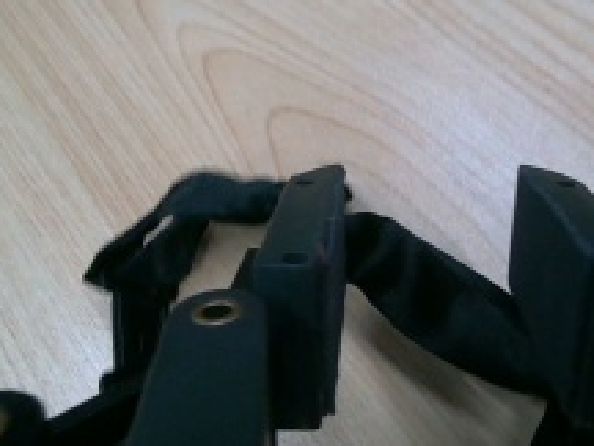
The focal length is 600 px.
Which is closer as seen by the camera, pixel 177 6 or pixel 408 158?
pixel 408 158

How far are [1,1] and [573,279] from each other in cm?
19.1

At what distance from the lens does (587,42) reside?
135mm

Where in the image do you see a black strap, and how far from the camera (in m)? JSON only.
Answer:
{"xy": [419, 284], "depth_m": 0.099}

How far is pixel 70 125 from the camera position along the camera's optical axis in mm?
163

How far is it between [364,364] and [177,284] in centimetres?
3.9

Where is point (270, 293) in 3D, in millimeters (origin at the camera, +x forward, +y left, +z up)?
(73, 3, -8)

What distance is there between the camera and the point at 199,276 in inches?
4.72

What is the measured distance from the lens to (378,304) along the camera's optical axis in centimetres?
10.1

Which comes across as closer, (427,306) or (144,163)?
(427,306)

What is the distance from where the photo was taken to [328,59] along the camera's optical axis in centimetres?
15.2

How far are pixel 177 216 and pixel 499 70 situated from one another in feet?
0.267

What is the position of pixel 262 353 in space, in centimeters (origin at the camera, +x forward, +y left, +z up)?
(6.3, 0.3, -1.3)

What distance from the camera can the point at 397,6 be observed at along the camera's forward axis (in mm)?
155

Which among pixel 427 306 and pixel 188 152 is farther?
pixel 188 152

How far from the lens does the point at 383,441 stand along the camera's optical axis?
108mm

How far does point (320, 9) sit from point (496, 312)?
0.337ft

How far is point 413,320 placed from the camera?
10.1cm
